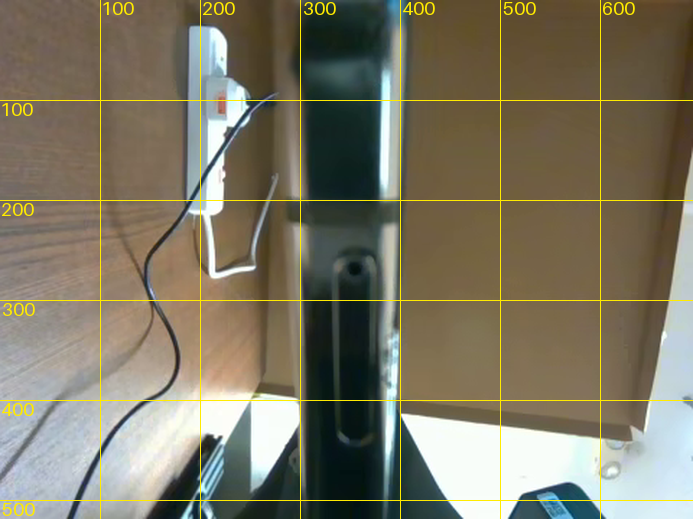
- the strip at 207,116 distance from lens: 516 millimetres
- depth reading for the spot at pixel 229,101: 505 millimetres
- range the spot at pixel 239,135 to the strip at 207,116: 195 millimetres
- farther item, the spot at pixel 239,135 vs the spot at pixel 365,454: the spot at pixel 239,135
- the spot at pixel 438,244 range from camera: 898 millimetres
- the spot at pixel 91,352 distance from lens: 376 millimetres
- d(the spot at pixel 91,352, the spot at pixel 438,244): 653 millimetres
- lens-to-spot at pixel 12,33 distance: 278 millimetres
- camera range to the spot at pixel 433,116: 861 millimetres
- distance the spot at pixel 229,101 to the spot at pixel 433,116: 467 millimetres
